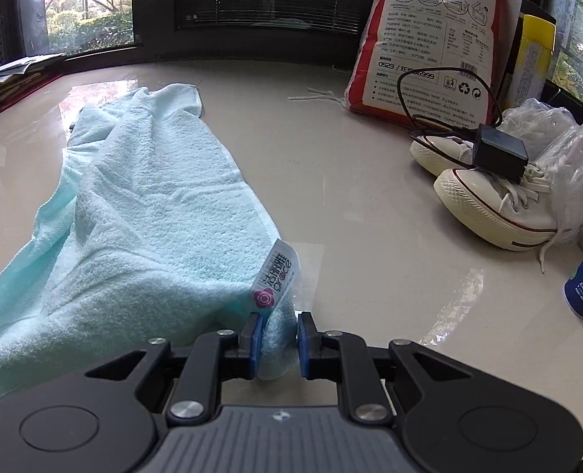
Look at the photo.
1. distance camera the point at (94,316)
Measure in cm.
11.0cm.
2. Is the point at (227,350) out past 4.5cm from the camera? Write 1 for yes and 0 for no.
1
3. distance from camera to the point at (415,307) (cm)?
19.6cm.
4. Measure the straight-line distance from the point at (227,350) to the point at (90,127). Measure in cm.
38.0cm.
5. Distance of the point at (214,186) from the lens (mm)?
230mm.
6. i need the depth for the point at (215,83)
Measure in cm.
54.1cm.
